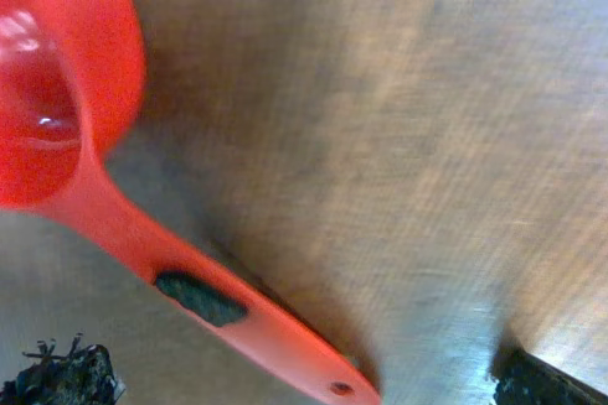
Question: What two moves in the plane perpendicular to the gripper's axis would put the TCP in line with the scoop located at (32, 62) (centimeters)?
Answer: Go 5.3 cm left and 6.7 cm up.

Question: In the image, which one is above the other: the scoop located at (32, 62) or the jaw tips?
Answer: The scoop located at (32, 62) appears above the jaw tips in the image.

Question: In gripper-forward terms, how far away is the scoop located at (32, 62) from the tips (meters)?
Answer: Around 0.010 m to go.

